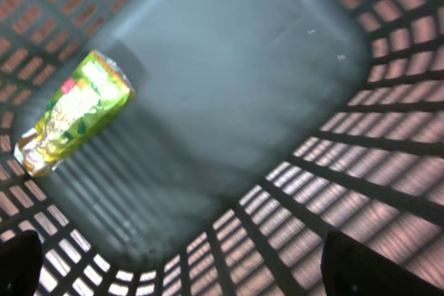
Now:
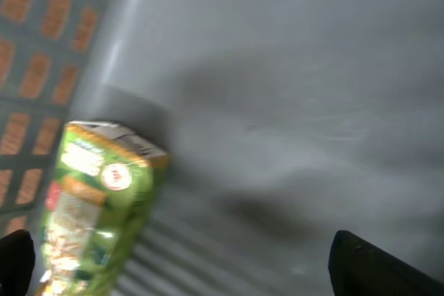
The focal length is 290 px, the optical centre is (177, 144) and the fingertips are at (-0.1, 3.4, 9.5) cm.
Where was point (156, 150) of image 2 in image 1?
[131, 87]
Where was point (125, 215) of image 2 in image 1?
[104, 113]
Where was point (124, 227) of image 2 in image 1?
[100, 120]
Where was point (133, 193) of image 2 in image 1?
[114, 103]
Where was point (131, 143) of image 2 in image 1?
[122, 77]
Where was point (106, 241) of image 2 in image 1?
[89, 122]
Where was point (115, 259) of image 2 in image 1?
[87, 134]
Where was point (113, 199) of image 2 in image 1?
[103, 102]
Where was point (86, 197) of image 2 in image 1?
[88, 95]
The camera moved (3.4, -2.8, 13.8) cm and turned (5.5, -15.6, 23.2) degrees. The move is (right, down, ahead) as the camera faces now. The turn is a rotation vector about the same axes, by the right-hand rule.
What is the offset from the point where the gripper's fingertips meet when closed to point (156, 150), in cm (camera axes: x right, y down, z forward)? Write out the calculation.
In image 1: (131, 87)
Lens distortion: small
Without the rotation = (131, 87) rotated by (-5.5, 15.6, -23.2) degrees = (196, 122)
Shift in x = 196 - 156 = 40 px
Pixels from centre = 196 - 177 = 19 px
Depth = (focal length * move right - pixels from centre * move ahead) / shift = (290 * 3.4 - 19 * 13.8) / 40 = (986 - 262.2) / 40 = 723.8 / 40 = 18.1 cm
Right of the camera = (x - centre x) * depth / focal length = (156 - 177) * 18.1 / 290 = -1.3 cm
Down from the camera = (y - centre y) * depth / focal length = (150 - 144) * 18.1 / 290 = 0.4 cm
Offset = (right, down, depth) - fingertips = (-1.3, 0.4, 18.1) - (-0.1, 3.4, 9.5) = (-1.2, -3.0, 8.6) cm
Is that point where the fingertips would close? no
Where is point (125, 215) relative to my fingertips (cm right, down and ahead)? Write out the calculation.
In image 1: (104, 113)
Lens distortion: small
Without the rotation = (104, 113) rotated by (-5.5, 15.6, -23.2) degrees = (182, 156)
Shift in y = 156 - 215 = -59 px
Pixels from centre = 156 - 144 = 12 px
Depth = (focal length * move down - pixels from centre * move ahead) / shift = (290 * (-2.8) - 12 * 13.8) / (-59) = (-812 - 165.6) / (-59) = -977.6 / (-59) = 16.6 cm
Right of the camera = (x - centre x) * depth / focal length = (125 - 177) * 16.6 / 290 = -3.0 cm
Down from the camera = (y - centre y) * depth / focal length = (215 - 144) * 16.6 / 290 = 4.1 cm
Offset = (right, down, depth) - fingertips = (-3.0, 4.1, 16.6) - (-0.1, 3.4, 9.5) = (-2.9, 0.7, 7.1) cm
Is that point where the fingertips would close? no
